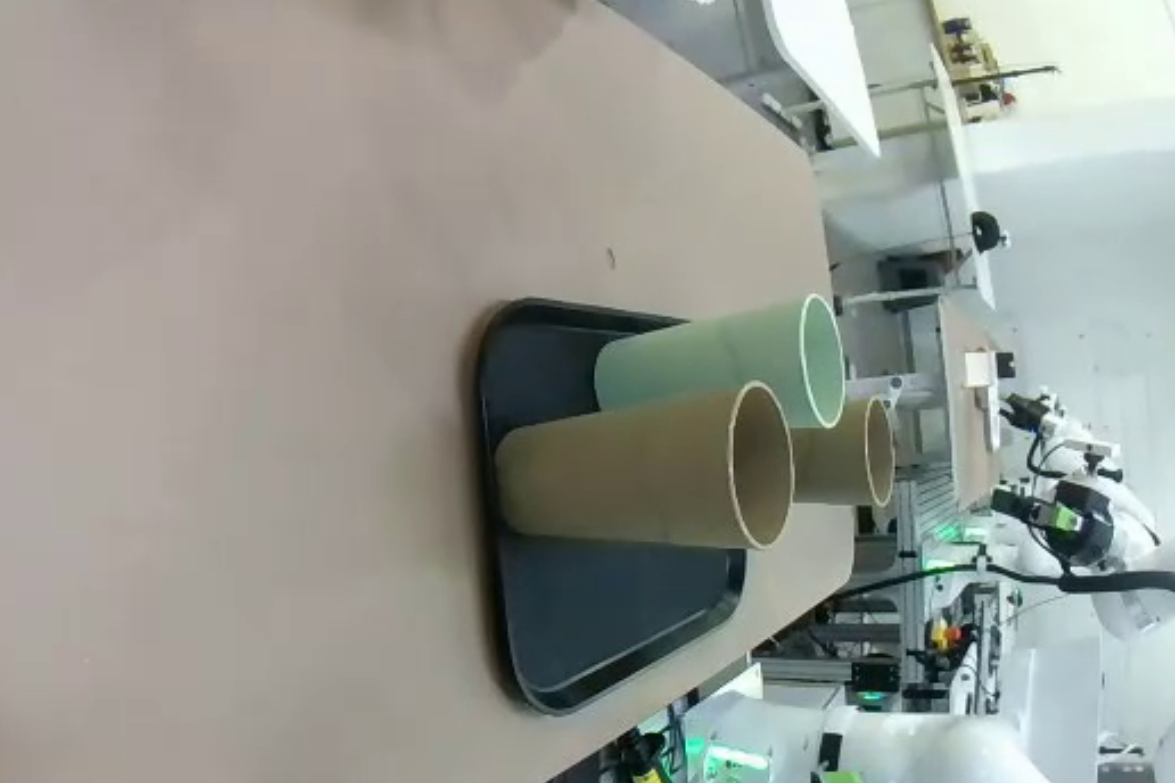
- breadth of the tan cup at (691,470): 7.0cm.
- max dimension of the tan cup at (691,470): 16.7cm.
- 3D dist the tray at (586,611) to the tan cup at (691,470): 19.5cm.
